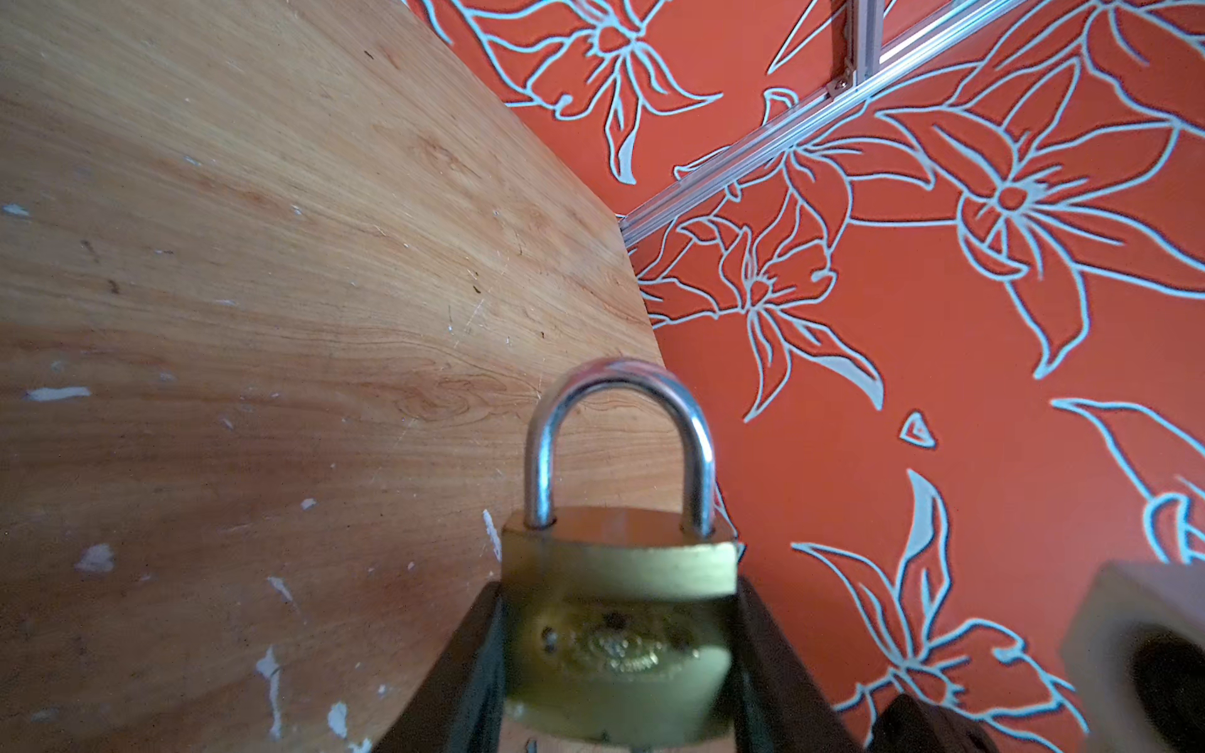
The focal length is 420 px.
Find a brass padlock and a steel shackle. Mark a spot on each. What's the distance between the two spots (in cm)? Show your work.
Brass padlock: at (637, 691), depth ≈ 7.7 cm
Steel shackle: at (609, 372), depth ≈ 8.6 cm
Offset in the image plane ≈ 5.4 cm
Depth offset = 8.6 - 7.7 = 0.9 cm
Straight-line distance = √(offset in the image plane² + depth offset²) = √(5.4² + 0.9²) = 5.5 cm
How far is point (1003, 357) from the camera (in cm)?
48.5
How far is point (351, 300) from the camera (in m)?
0.202
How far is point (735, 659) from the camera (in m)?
0.076
